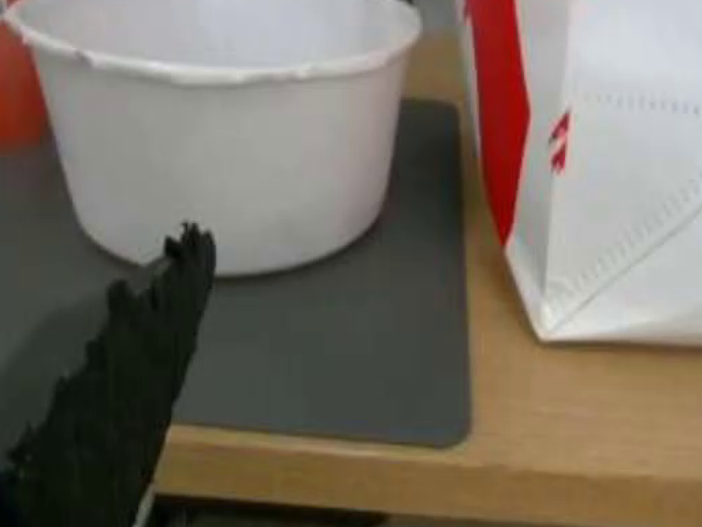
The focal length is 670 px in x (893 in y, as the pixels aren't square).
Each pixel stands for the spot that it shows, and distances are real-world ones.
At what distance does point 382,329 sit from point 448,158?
20.3 cm

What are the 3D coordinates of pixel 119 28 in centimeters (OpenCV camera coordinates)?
(-15.1, -11.7, 46.2)

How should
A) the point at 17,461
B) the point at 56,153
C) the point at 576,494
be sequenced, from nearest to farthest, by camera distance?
the point at 17,461 → the point at 576,494 → the point at 56,153

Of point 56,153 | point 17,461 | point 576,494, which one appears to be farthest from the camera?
point 56,153

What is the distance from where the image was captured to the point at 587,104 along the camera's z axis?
28.8 centimetres

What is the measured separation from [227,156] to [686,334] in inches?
9.14

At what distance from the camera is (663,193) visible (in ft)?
0.955

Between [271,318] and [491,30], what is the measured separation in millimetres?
156

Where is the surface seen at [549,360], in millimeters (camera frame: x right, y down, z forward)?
(99, 36, 323)

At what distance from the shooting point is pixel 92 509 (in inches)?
3.47

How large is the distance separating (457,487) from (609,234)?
0.114 m

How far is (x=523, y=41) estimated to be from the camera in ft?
1.007

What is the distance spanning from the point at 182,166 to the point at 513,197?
163mm

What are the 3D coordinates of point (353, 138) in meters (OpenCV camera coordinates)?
(0.002, -0.049, 0.353)

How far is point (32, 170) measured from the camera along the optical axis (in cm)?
46.6

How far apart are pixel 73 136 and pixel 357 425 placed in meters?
0.186

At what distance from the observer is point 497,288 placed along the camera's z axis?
1.232 ft

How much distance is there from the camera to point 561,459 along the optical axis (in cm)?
27.3

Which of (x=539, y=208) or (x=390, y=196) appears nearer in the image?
(x=539, y=208)

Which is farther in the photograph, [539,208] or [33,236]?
[33,236]

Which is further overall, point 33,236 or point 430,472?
point 33,236

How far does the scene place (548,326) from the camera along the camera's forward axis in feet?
1.056

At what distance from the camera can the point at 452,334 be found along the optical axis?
0.339m
